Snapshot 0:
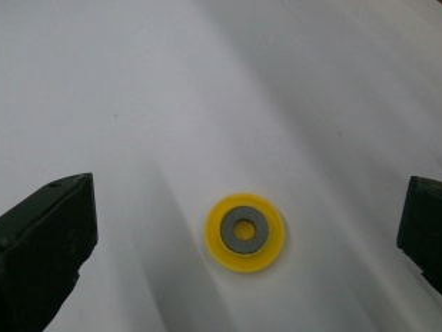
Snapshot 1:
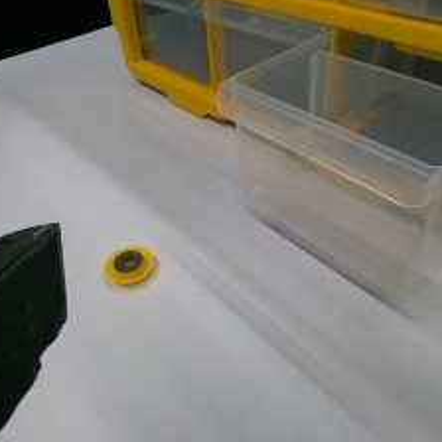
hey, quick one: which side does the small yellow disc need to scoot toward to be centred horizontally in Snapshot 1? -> right
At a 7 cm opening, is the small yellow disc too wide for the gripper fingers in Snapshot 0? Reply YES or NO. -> NO
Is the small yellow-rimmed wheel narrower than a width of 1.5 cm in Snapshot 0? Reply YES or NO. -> NO
